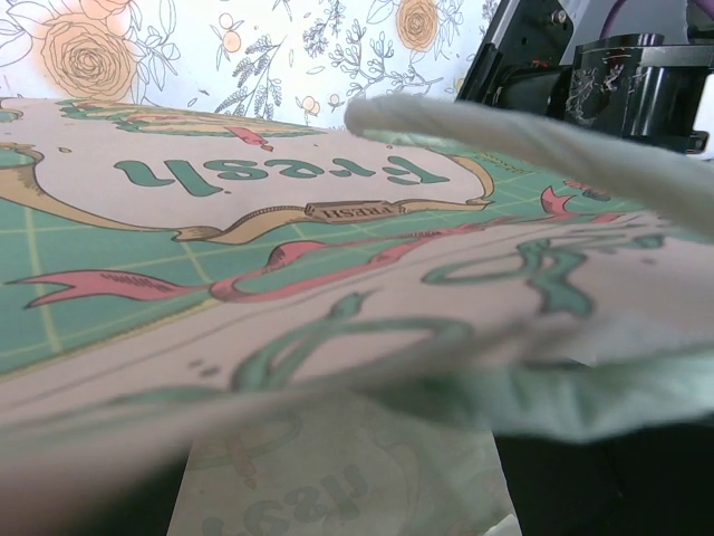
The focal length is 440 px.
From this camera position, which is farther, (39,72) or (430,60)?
(430,60)

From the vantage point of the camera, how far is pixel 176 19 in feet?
0.779

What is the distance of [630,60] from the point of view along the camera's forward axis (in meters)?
0.260

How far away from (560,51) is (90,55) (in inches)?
15.04

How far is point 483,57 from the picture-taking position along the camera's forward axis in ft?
1.174

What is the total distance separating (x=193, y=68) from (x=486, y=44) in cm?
24.0

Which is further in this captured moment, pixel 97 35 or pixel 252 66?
pixel 252 66

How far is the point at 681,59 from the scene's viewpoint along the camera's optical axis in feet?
0.828

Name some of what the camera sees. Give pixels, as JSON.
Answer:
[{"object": "close paper bag", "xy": [335, 279]}]

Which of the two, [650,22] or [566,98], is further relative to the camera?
[650,22]

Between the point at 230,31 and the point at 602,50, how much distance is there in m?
0.230

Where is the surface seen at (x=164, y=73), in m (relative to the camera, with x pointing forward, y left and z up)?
(0.242, 0.103, 0.111)

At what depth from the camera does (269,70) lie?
27.2 centimetres

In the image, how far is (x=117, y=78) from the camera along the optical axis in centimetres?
23.1

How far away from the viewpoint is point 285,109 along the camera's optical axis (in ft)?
0.934

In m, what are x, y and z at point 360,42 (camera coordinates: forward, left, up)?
(0.299, -0.009, 0.157)

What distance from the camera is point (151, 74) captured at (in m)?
0.239
